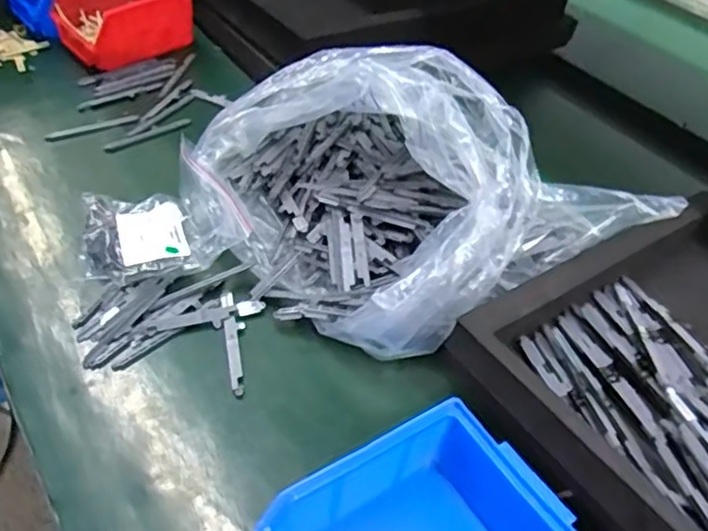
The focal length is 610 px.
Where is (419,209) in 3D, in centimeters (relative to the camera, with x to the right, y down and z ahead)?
(4.9, -4.3, 48.2)

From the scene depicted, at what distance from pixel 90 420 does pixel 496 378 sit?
25.9 cm

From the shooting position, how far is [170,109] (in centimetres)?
62.8

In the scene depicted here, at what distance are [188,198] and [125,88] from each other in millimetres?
220

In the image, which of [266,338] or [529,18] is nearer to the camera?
[266,338]

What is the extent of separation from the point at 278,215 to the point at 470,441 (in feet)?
0.75

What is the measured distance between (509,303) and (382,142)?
213mm

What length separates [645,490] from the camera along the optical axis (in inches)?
12.73

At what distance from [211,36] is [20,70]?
221 mm

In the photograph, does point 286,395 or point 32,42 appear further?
point 32,42

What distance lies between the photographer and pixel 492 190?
0.42 metres

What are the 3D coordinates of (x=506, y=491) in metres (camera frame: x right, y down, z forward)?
(0.093, 0.140, 0.390)

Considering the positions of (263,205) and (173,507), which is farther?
(263,205)

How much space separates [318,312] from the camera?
443mm

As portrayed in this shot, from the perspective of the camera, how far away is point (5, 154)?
0.55 m

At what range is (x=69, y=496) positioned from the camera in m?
0.35

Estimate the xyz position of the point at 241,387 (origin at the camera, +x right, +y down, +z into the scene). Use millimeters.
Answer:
(-78, 85, 415)

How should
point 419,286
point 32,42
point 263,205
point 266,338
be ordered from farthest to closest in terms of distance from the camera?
1. point 32,42
2. point 263,205
3. point 266,338
4. point 419,286

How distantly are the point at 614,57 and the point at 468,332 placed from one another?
25.35 inches

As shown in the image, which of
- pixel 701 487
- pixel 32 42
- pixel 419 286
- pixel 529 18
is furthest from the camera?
pixel 529 18

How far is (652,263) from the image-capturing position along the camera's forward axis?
1.603 ft

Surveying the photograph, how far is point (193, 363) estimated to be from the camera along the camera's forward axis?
0.42 m

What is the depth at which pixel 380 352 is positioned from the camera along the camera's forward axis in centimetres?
42.9
